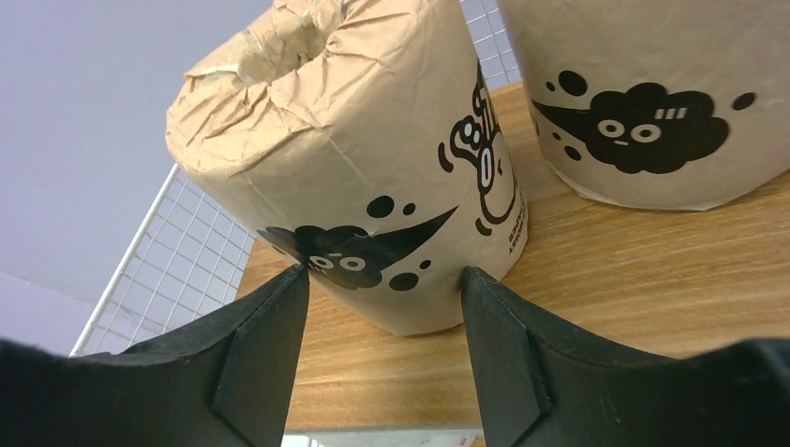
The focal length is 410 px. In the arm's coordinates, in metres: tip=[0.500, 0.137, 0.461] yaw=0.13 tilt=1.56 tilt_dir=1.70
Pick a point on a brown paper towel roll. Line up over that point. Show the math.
Brown paper towel roll: pixel (335, 135)
Where the gripper would land: (383, 272)
Offset right in the image: about 0.023 m (measured in the arm's xy plane; from this camera angle, the point appears left of the landing spot)
Offset up in the image: about -0.008 m (measured in the arm's xy plane; from this camera angle, the point appears above the landing spot)
Image right, in the arm's axes = (cos(yaw), sin(yaw)) = (cos(0.13), sin(0.13)) = (0.992, 0.130)
Image up, in the arm's axes = (-sin(yaw), cos(yaw)) = (-0.130, 0.992)
Move = offset right * image right + offset up * image up = 0.023 * (0.992, 0.130) + (-0.008) * (-0.130, 0.992) = (0.024, -0.005) m
New position = tip + move = (0.500, 0.137) + (0.024, -0.005) = (0.524, 0.132) m
Distance to move = sqrt(0.024^2 + (-0.005)^2) = 0.025 m
Lined up before the move (within 0.02 m)? 0.025 >= 0.02, so no
